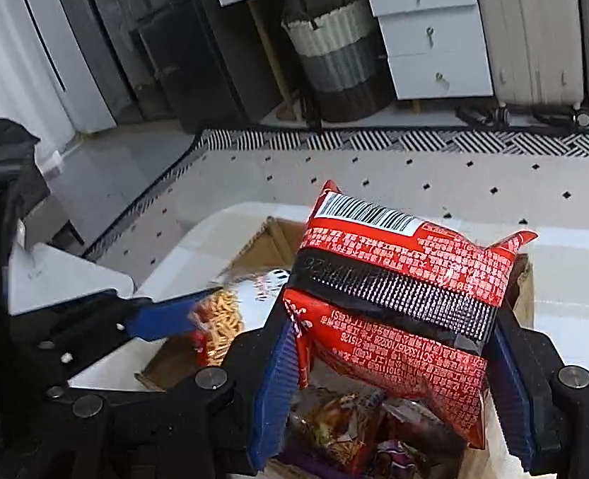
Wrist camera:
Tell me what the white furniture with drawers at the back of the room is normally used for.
It is normally used for storing things such as clothes or household items.
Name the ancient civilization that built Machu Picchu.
The Inca
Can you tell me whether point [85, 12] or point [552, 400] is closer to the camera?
point [552, 400]
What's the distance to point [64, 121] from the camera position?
~3.27 m
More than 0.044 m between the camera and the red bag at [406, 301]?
yes
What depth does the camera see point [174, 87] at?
~2.17 m
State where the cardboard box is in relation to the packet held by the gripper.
The cardboard box is underneath the held packet.
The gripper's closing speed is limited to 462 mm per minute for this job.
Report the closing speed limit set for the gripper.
The gripper's closing speed limit is 462 mm per minute.
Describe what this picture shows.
A gripper holds a shiny red packet with a black band above an open cardboard box containing other packets, with a patterned rug and white drawers in the background.
